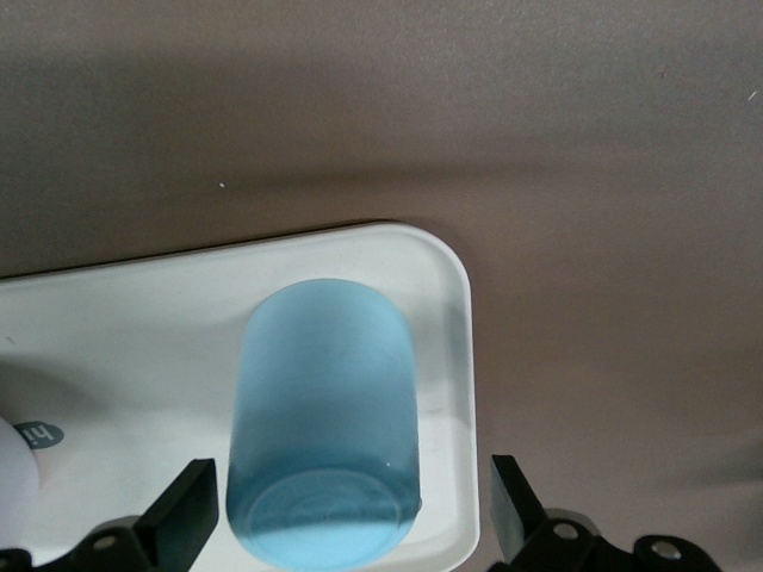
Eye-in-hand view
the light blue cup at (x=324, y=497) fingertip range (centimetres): 4.2
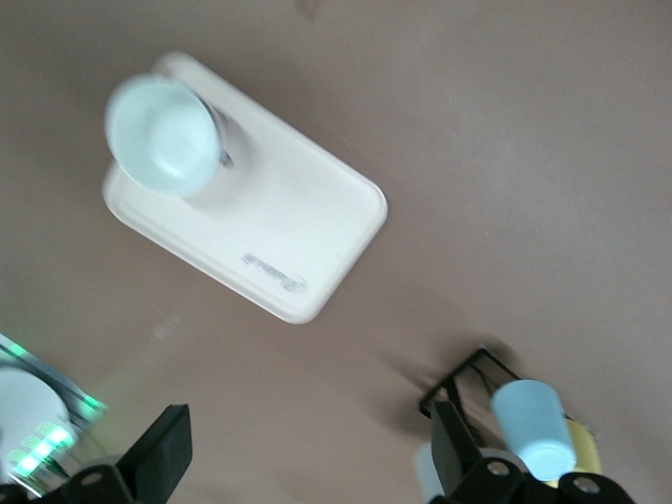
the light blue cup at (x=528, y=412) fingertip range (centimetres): 36.2
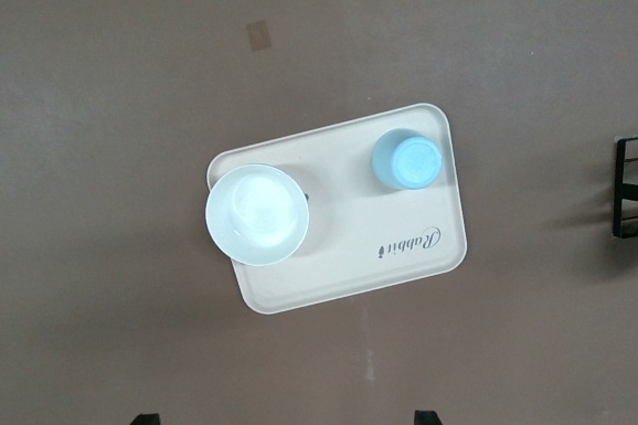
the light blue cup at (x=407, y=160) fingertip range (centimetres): 34.5
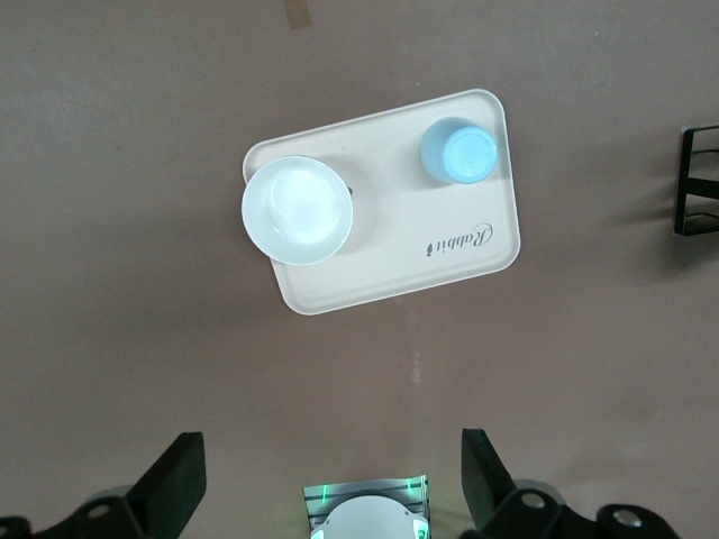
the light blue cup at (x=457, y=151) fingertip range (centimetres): 33.3
